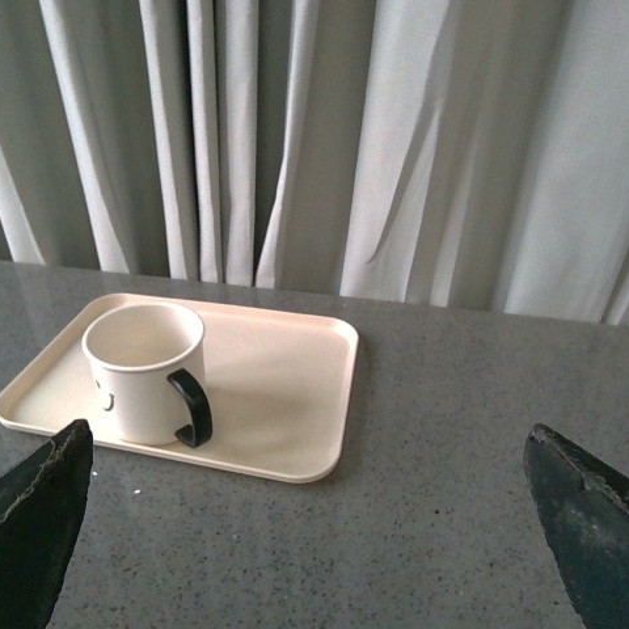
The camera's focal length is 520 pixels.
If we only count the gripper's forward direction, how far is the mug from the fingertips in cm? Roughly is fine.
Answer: Approximately 32 cm.
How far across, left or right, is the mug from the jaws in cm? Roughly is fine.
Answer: Left by 12 cm.
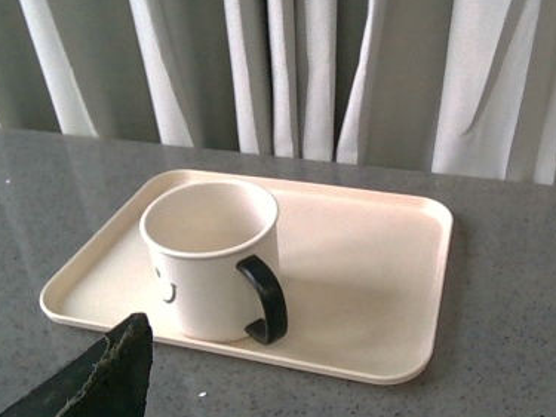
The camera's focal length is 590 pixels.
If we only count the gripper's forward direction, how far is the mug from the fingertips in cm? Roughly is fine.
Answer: Approximately 32 cm.
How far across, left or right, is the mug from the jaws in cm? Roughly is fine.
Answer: Left by 12 cm.
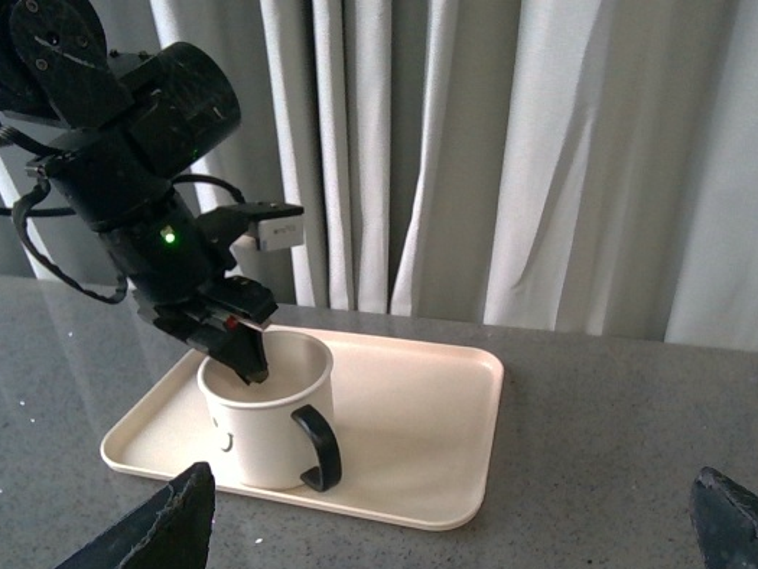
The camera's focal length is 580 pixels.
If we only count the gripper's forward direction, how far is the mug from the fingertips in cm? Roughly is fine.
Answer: Approximately 24 cm.
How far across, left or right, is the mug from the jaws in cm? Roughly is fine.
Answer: Left by 10 cm.
